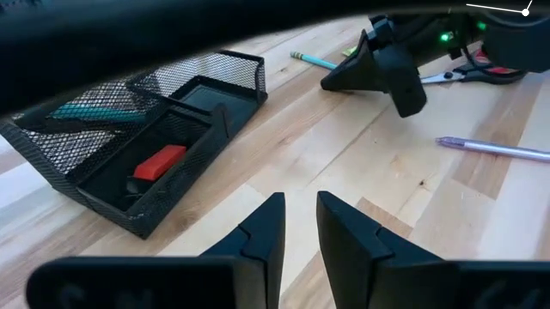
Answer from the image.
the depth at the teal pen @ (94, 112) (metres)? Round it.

0.21 m, roughly.

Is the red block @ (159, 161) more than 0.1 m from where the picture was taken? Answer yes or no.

yes

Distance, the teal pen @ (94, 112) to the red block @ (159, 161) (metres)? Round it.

Looks like 0.06 m.

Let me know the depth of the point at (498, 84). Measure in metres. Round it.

Depth: 0.37 m.

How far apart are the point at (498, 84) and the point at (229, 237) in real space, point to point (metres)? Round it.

It comes to 0.45 m.

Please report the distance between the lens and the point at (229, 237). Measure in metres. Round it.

0.07 m from the camera.

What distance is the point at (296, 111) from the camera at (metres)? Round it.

0.33 m.

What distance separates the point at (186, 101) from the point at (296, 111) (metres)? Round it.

That's roughly 0.13 m.

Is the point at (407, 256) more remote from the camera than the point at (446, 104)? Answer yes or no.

no

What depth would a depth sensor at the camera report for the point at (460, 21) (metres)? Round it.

Around 0.25 m.

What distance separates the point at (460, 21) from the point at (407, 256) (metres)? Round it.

I'd say 0.27 m.

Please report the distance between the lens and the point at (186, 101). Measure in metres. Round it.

Maybe 0.34 m.

